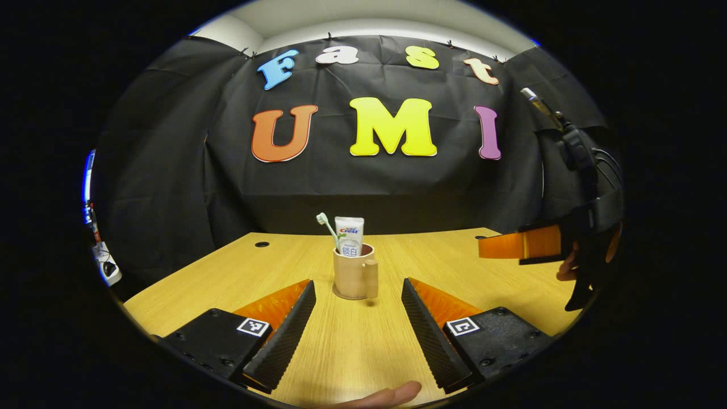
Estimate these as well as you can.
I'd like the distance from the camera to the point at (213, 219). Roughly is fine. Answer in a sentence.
The camera sees the point at (213, 219) at a depth of 609mm.

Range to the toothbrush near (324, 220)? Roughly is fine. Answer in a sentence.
From the lens, the toothbrush near (324, 220) is about 309mm away.

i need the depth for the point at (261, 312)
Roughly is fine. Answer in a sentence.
From the viewpoint of this photo, the point at (261, 312) is 84mm away.

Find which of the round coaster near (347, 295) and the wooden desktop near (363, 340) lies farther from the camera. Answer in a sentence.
Between the wooden desktop near (363, 340) and the round coaster near (347, 295), the one that lies farther from the camera is the round coaster.

